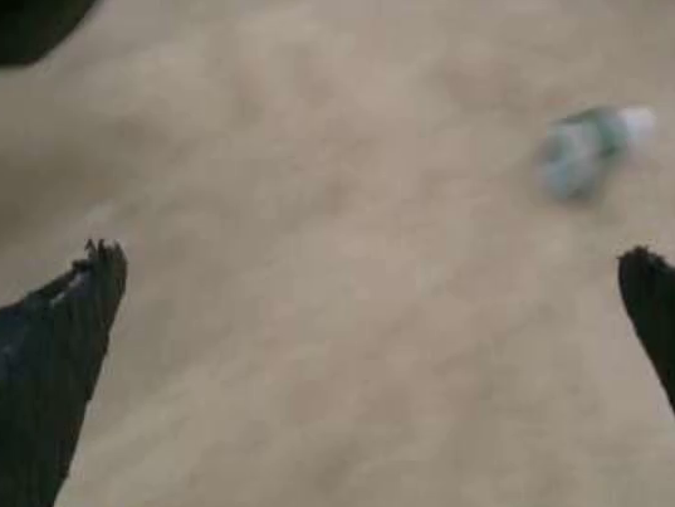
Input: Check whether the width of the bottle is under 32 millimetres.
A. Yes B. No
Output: B
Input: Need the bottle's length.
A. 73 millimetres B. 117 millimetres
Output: B
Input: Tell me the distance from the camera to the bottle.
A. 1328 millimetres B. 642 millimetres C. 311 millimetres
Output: B
